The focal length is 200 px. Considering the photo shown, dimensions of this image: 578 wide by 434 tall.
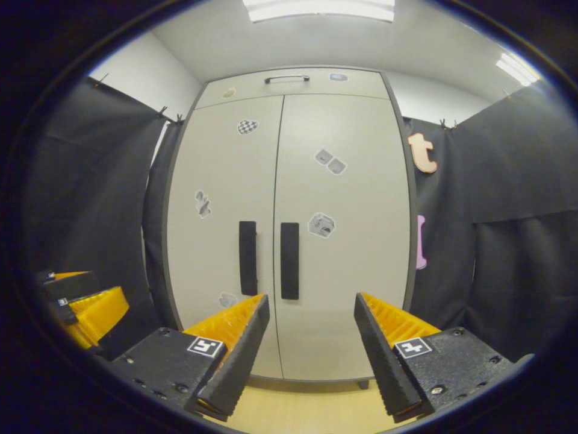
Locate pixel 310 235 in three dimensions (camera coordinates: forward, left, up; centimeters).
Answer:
(33.2, -3.7, -3.6)

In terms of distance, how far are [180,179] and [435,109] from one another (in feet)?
4.948

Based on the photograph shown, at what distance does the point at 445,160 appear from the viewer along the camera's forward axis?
2.641ft

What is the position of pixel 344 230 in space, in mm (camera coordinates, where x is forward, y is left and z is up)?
(324, -96, -27)

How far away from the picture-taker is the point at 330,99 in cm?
35.5

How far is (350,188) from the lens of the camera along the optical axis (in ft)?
1.078

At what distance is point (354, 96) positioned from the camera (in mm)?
349

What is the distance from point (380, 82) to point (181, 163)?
1.782 ft

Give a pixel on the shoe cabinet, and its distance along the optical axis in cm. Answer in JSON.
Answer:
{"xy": [285, 211], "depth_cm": 34.2}

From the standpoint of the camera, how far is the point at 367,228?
0.319 meters

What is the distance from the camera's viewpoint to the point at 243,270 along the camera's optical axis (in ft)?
1.022

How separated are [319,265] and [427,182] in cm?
88.6

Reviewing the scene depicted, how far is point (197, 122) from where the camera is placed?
388 millimetres

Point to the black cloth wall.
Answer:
(526, 211)

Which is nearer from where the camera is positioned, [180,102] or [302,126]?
[302,126]

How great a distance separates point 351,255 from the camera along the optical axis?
1.048ft

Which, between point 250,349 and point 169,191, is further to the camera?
point 169,191

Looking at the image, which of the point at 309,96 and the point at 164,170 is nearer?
the point at 309,96

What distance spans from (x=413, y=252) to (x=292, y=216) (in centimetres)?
23.9

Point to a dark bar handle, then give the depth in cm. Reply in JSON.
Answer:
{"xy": [286, 78], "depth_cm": 38.0}
